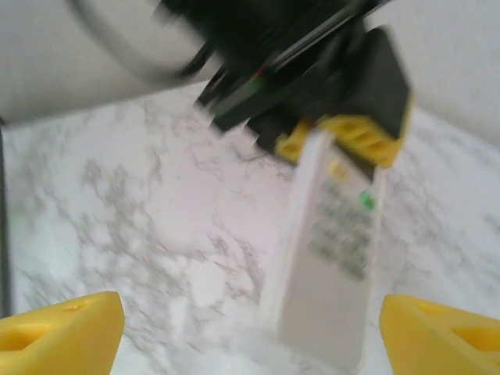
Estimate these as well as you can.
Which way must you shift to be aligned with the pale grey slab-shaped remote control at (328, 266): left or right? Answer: right
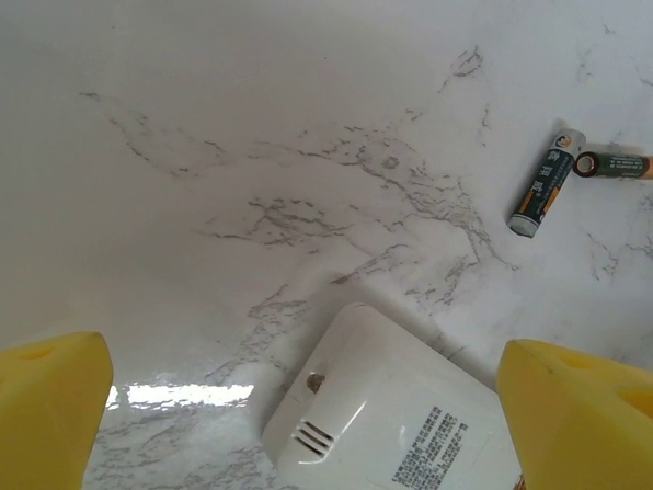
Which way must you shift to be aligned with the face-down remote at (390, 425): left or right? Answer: right
